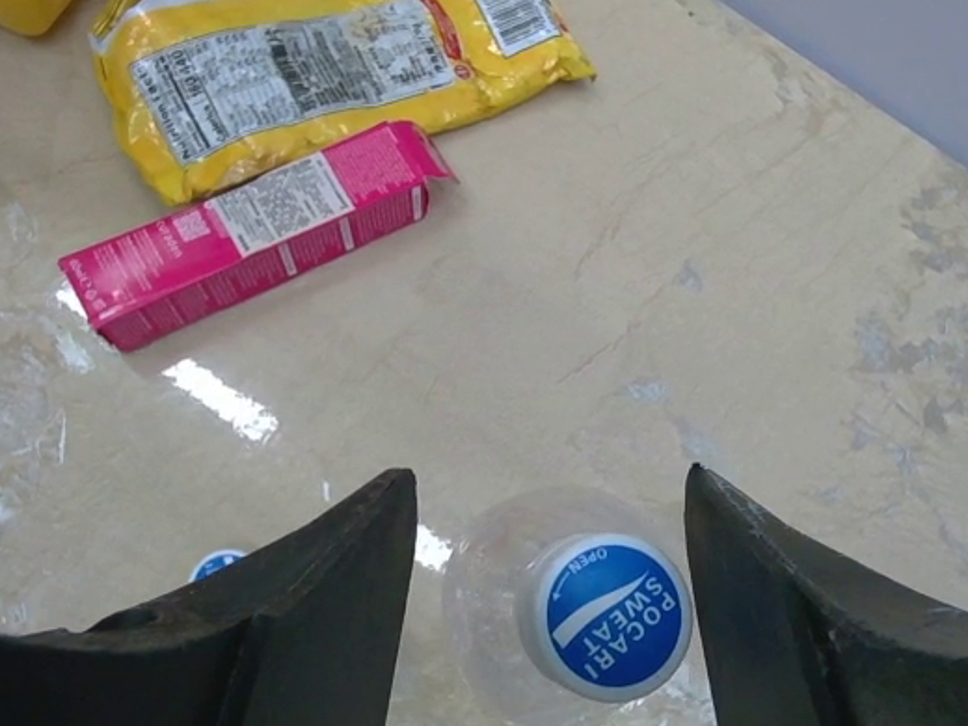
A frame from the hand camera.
the blue bottle cap near (604, 607) how wide
I need it in cm. Use a full sentence.
=> The physical width of the blue bottle cap near (604, 607) comes out to 3.0 cm.
How far does the blue bottle cap near (604, 607) lie from the point of view of this shot in cm? Use a full sentence.
=> From the lens, the blue bottle cap near (604, 607) is about 12.5 cm away.
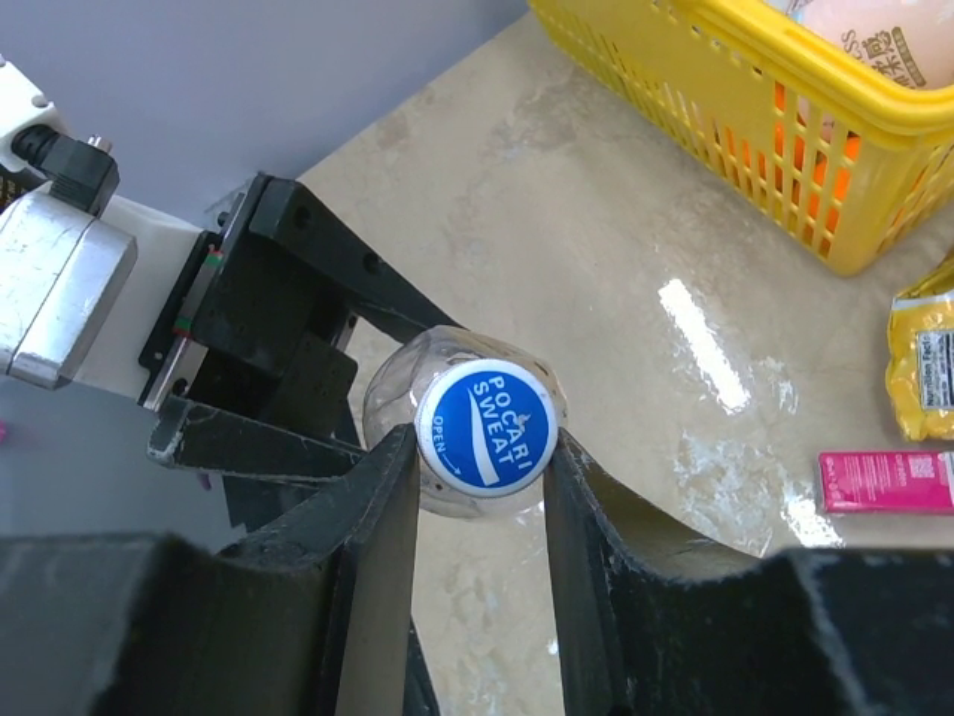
How far does the yellow snack packet near (918, 379) lie from the point of view of this shot in cm? Use a full sentence.
=> From the lens, the yellow snack packet near (918, 379) is about 36.7 cm away.
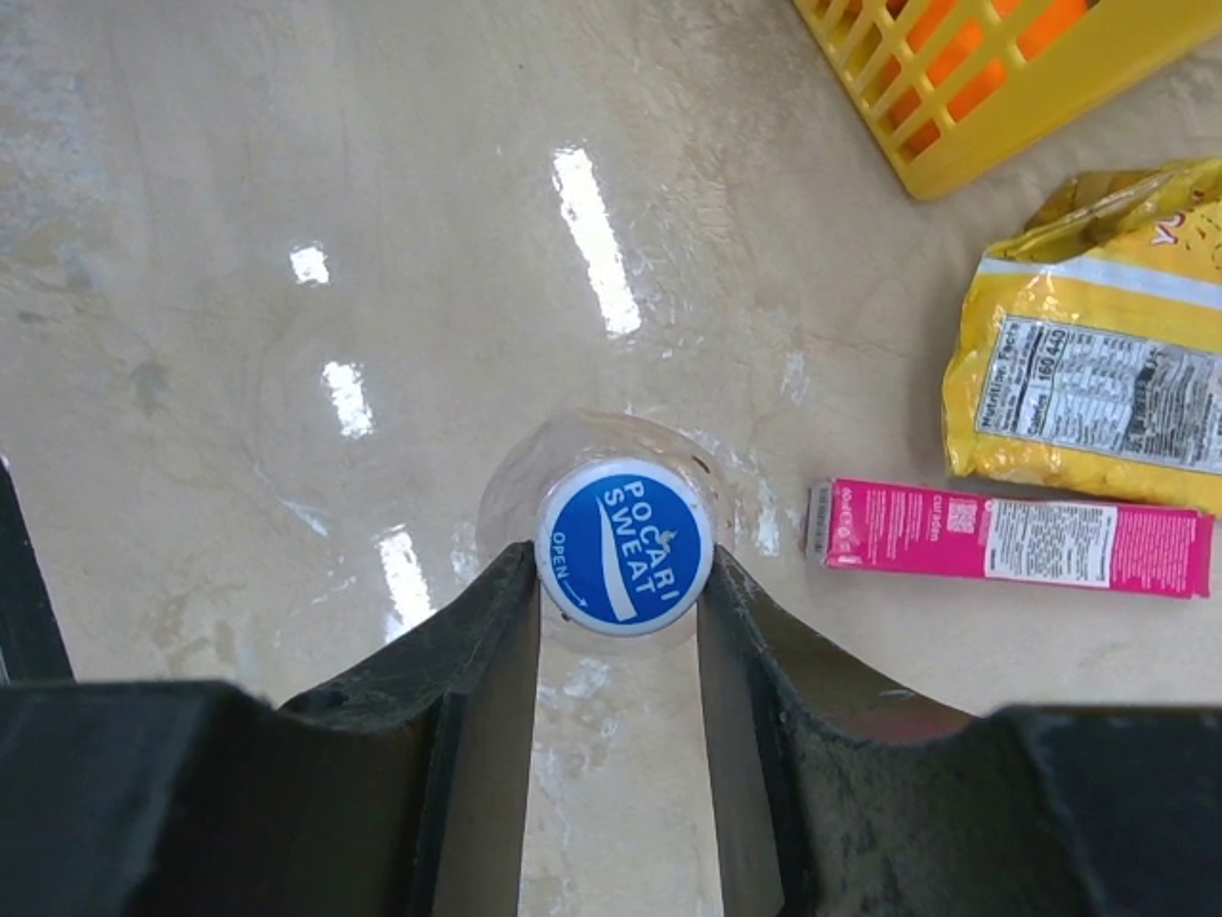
How far does the yellow snack packet near (1083, 373) lie from the point of view of this shot in cm? Use a full sentence.
=> From the lens, the yellow snack packet near (1083, 373) is about 30.8 cm away.
